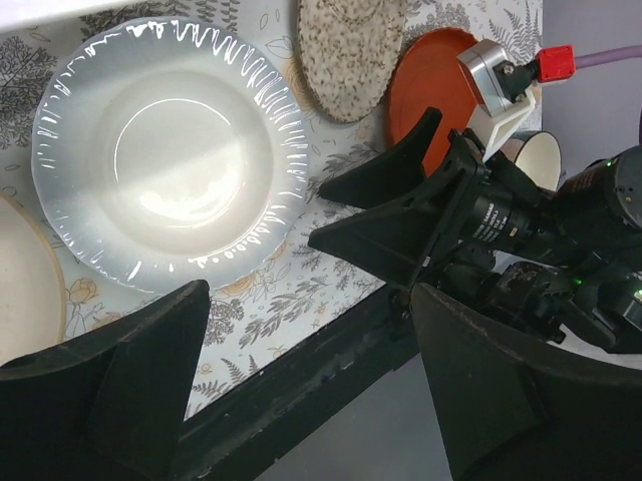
Counting only the direction the gripper points, the cream plate located at (351, 39) is ahead of the jaw tips by 273 mm.
With respect to the fingers, the cream plate located at (351, 39) is located on the right.
